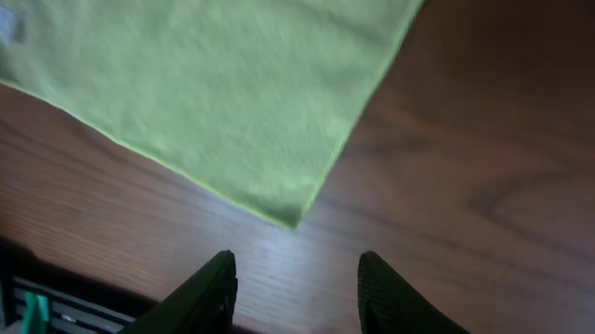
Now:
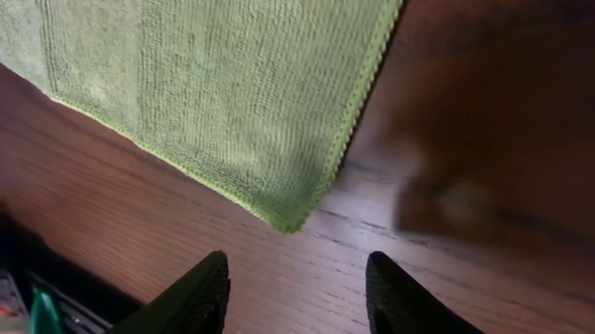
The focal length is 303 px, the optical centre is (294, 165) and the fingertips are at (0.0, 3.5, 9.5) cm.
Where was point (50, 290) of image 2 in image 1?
[46, 293]
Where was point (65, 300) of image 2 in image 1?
[64, 299]
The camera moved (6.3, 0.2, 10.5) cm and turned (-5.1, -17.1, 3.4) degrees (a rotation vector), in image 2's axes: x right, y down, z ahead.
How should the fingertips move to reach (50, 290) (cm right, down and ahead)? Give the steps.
Match in image 1: (46, 293)
Lens distortion: small
With the camera's turn undone = (46, 293) rotated by (5.1, 17.1, -3.4) degrees = (180, 254)
Shift in x = 180 − 50 = 130 px
Pixels from centre = 180 − 294 = -114 px
Depth = (focal length × move right − pixels from centre × move ahead) ÷ shift = (303 × 6.3 − (-114) × 10.5) ÷ 130 = (1908.9 − (-1197)) ÷ 130 = 3105.9 ÷ 130 = 23.9 cm
Right of the camera ≈ -19.5 cm
Down from the camera ≈ 10.0 cm
Offset = (right, down, depth) − fingertips = (-19.5, 10.0, 23.9) − (0.0, 3.5, 9.5) = (-19.5, 6.5, 14.4) cm
Would closing now pinch that exact spot? no
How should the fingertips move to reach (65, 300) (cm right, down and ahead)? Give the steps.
Match in image 1: (64, 299)
Lens distortion: small
With the camera's turn undone = (64, 299) rotated by (5.1, 17.1, -3.4) degrees = (194, 259)
Shift in x = 194 − 65 = 129 px
Pixels from centre = 194 − 294 = -100 px
Depth = (focal length × move right − pixels from centre × move ahead) ÷ shift = (303 × 6.3 − (-100) × 10.5) ÷ 129 = (1908.9 − (-1050)) ÷ 129 = 2958.9 ÷ 129 = 22.9 cm
Right of the camera ≈ -17.6 cm
Down from the camera ≈ 10.3 cm
Offset = (right, down, depth) − fingertips = (-17.6, 10.3, 22.9) − (0.0, 3.5, 9.5) = (-17.6, 6.8, 13.4) cm
Would closing now pinch that exact spot? no
